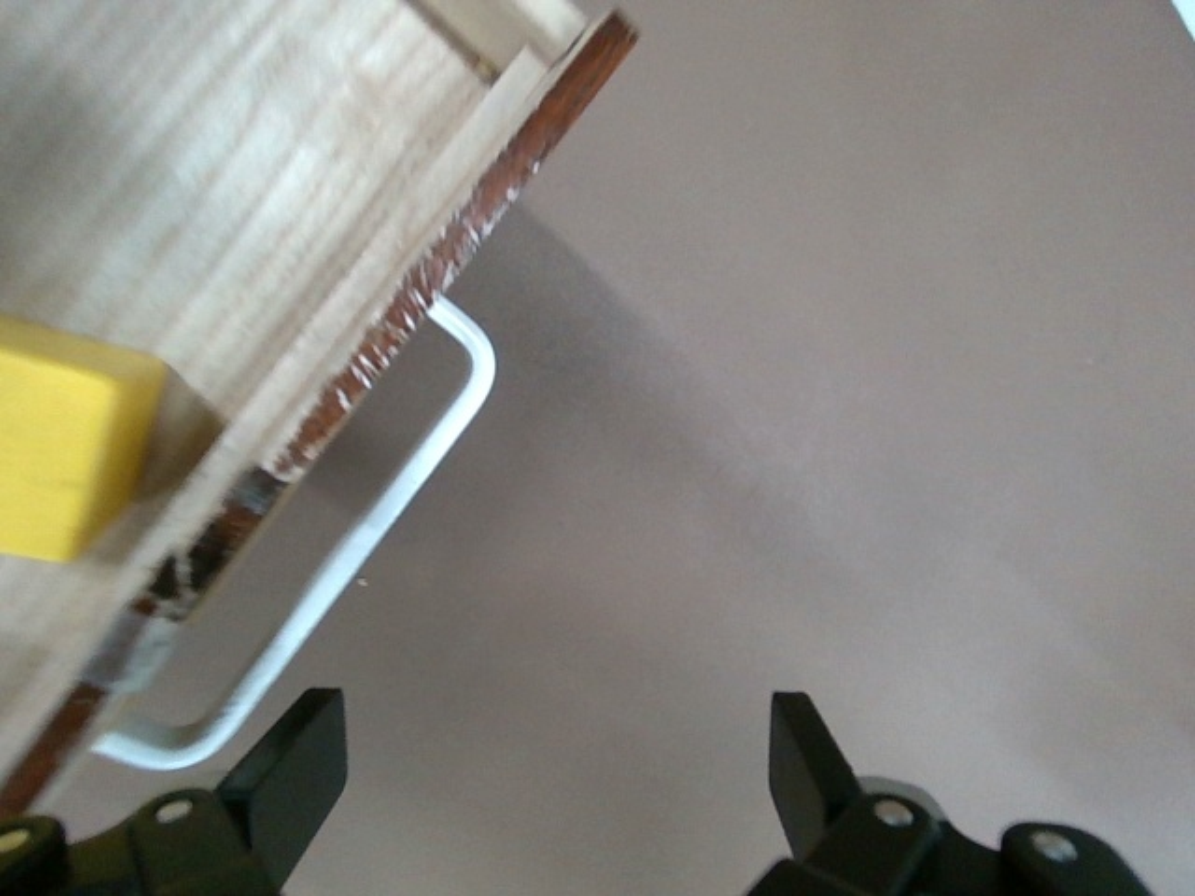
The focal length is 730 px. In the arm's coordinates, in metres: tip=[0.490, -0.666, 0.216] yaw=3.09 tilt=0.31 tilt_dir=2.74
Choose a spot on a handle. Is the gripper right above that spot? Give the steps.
Handle: at (329, 588)
Going straight down, the gripper lands at: (458, 499)
Error right in the image ≈ -0.053 m
Error up in the image ≈ 0.010 m (as if seen from straight overhead; perspective puts the point's pixel below the landing spot)
Image right, in the arm's axes = (cos(yaw), sin(yaw)) = (cos(3.09), sin(3.09)) = (-0.999, 0.052)
Image up, in the arm's axes = (-sin(yaw), cos(yaw)) = (-0.052, -0.999)
Move = error right × image right + error up × image up = -0.053 × (-0.999, 0.052) + 0.010 × (-0.052, -0.999) = (0.052, -0.013) m
Target = tip + move = (0.490, -0.666) + (0.052, -0.013) = (0.542, -0.679) m
Length of the move = √(0.052² + (-0.013)²) = 0.054 m
Lined up (within 0.02 m)? 0.054 ≥ 0.02, so no
